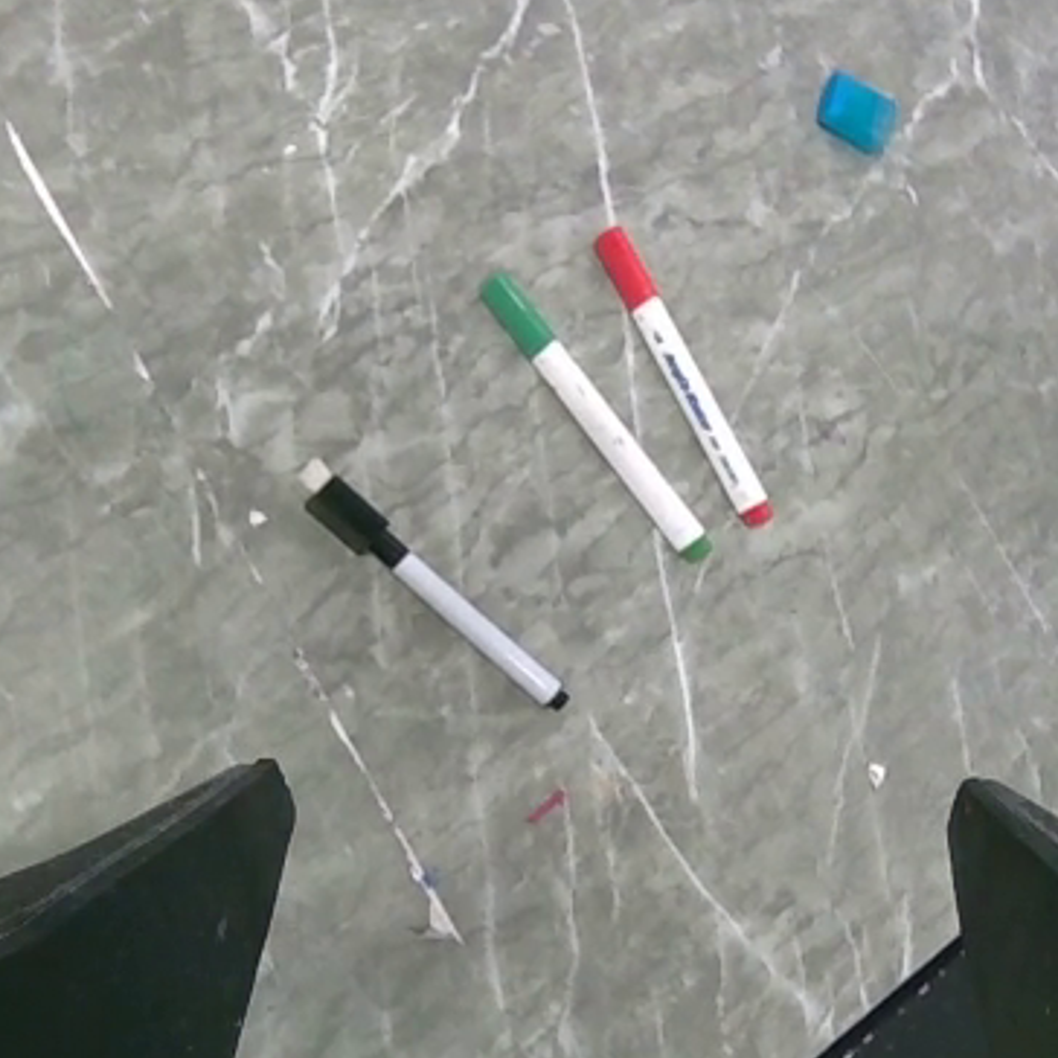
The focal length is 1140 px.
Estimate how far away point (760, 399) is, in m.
0.45
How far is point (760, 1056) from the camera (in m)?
0.40
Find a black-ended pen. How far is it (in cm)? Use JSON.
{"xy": [361, 527], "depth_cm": 35.8}
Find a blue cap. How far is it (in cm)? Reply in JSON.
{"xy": [853, 106], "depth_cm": 48.7}
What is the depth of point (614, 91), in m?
0.45
